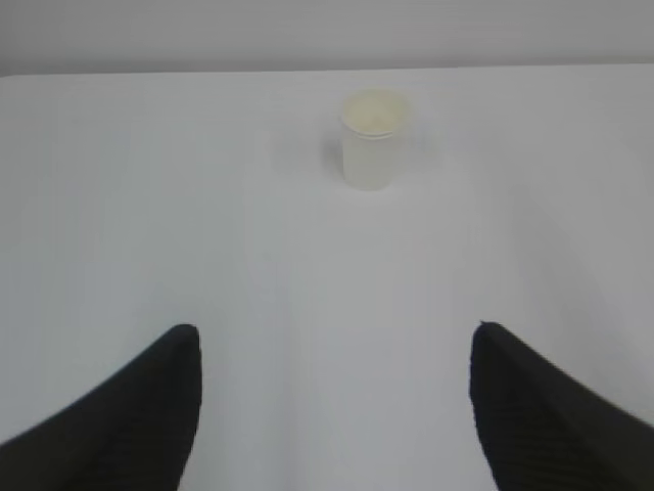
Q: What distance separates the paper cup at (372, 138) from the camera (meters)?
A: Approximately 0.465 metres.
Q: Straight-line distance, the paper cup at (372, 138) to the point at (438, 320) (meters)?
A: Approximately 0.174 metres.
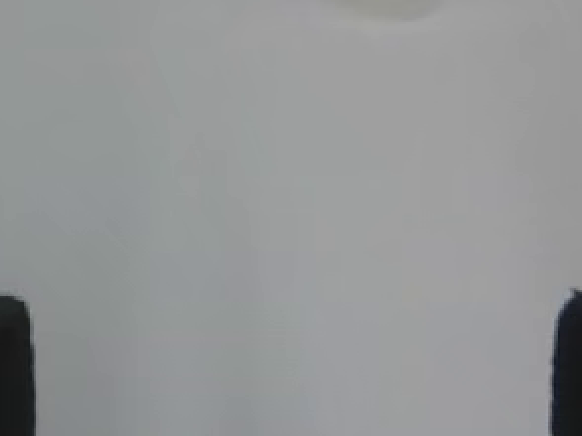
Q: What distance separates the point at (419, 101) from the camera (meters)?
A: Approximately 0.473 metres.
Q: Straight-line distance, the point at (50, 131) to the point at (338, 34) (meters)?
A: Approximately 0.154 metres.
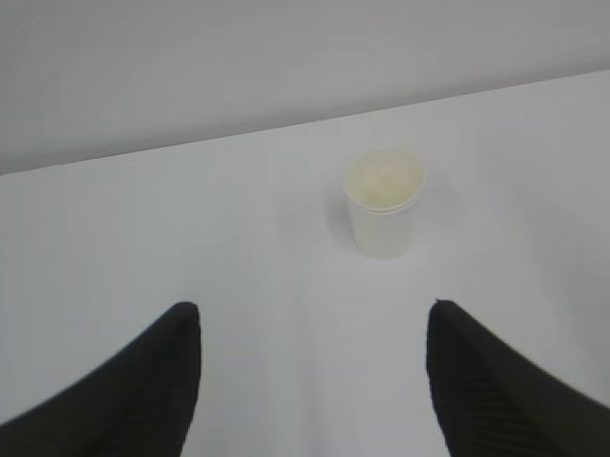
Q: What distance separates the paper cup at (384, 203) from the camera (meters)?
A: Approximately 0.391 metres.
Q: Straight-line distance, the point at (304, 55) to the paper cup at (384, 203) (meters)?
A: Approximately 0.233 metres.
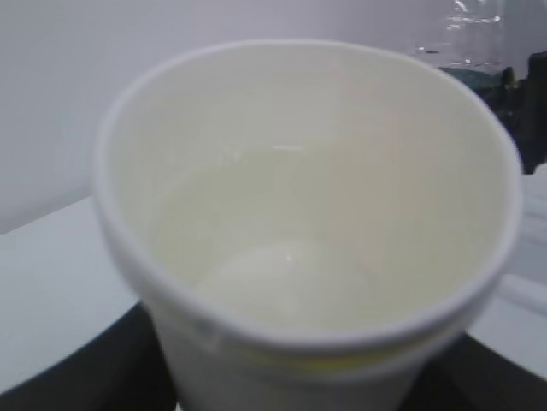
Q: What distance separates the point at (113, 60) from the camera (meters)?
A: Approximately 0.373 metres.
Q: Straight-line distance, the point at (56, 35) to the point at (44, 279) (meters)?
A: Approximately 0.187 metres.
